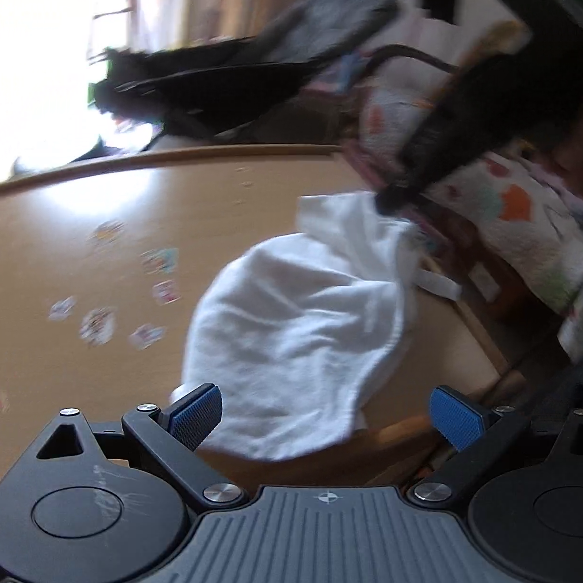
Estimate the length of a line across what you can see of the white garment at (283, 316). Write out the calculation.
Actual size ≈ 13.7 cm
Endpoints: (217, 276), (386, 379)
Size in the image = sqrt((386 - 217)^2 + (379 - 276)^2) = 198 px
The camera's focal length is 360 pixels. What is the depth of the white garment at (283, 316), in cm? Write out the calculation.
Distance from the camera = focal length * actual size / size in the image = 360 * 13.7 / 198 = 24.9 cm
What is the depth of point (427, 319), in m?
0.282
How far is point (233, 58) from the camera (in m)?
0.949
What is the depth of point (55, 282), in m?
0.217
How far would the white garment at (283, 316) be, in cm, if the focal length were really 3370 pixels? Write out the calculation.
Distance from the camera = focal length * actual size / size in the image = 3370 * 13.7 / 198 = 233.2 cm
